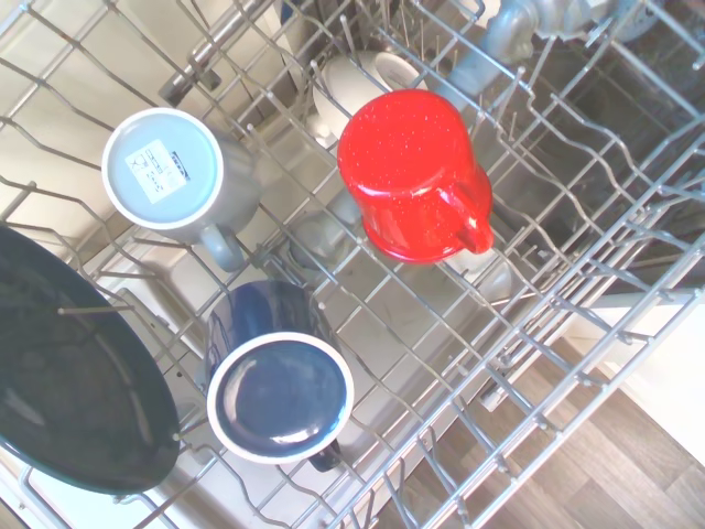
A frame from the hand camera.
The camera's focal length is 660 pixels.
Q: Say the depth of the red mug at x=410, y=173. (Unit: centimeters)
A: 37.9 cm
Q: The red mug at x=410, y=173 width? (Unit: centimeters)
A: 7.4 cm
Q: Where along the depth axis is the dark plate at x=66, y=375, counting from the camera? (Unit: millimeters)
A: 403 mm
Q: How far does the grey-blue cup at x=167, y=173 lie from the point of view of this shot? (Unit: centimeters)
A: 41.2 cm
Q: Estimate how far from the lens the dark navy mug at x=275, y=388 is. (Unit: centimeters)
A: 38.7 cm
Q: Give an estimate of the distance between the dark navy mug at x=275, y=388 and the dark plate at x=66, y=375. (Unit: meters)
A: 0.130 m
